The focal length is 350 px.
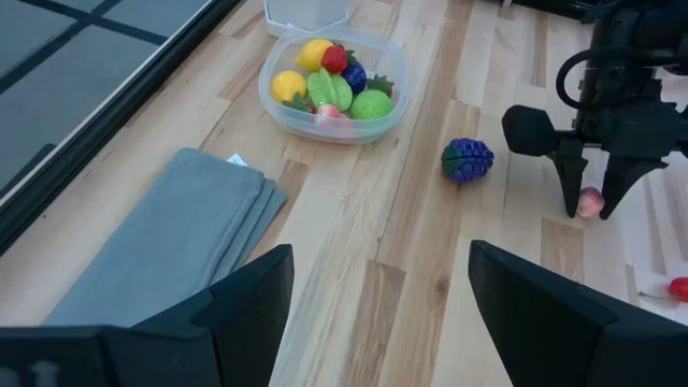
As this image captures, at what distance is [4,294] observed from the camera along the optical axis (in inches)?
11.81

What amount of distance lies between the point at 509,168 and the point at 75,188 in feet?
1.592

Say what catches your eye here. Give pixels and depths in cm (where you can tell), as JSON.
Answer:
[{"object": "clear round tupperware", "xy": [274, 102]}, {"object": "folded grey cloth", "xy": [151, 237], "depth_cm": 32.8}]

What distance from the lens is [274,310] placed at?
0.087 meters

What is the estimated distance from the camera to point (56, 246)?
1.065 ft

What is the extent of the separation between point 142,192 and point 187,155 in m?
0.060

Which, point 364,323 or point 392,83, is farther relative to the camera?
point 392,83

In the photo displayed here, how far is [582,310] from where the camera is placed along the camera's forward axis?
0.062 metres

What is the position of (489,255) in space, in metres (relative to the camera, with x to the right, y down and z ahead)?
(0.038, 0.015, 0.092)

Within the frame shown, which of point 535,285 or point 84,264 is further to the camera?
point 84,264

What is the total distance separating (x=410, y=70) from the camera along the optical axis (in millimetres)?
502

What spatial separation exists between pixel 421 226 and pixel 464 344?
12.1cm

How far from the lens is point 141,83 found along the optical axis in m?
0.422

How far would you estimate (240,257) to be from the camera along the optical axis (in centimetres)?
33.3

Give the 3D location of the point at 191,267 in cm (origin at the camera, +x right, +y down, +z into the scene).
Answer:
(-14.1, 6.3, 31.6)

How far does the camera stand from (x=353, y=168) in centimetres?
40.4

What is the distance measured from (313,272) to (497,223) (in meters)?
0.208

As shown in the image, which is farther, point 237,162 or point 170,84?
point 170,84
